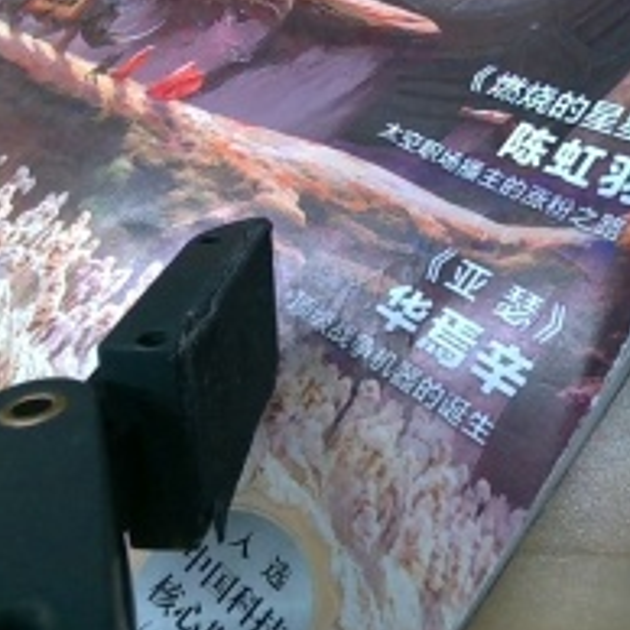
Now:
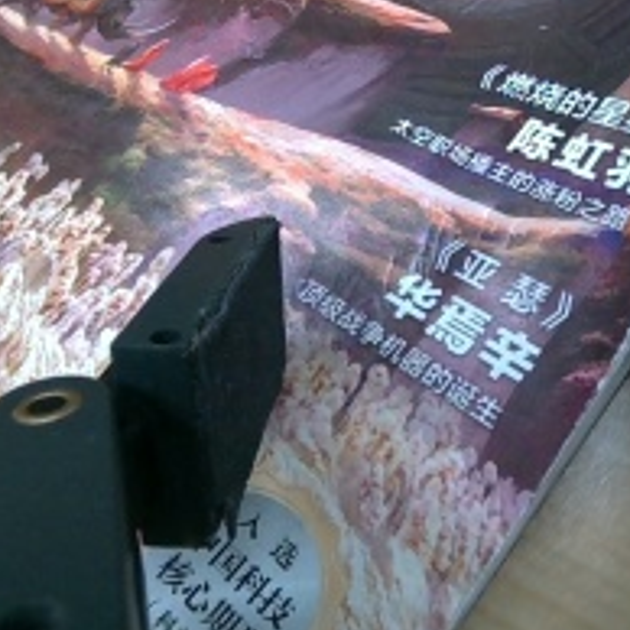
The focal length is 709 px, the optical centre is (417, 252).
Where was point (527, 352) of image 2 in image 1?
moved
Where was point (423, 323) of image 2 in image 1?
moved
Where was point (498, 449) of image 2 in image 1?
moved
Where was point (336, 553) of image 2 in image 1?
moved
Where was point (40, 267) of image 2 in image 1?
moved
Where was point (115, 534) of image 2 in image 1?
on the gripper
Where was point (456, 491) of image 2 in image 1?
moved
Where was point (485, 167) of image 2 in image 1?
moved
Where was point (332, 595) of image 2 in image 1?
moved
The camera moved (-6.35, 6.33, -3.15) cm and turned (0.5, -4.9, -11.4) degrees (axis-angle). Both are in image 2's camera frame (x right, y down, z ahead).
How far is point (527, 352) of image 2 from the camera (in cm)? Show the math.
In image 1: it moved, so can't triangulate
Estimated depth ≈ 8.8 cm
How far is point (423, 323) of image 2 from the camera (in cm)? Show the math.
In image 1: it moved, so can't triangulate
Estimated depth ≈ 9.3 cm
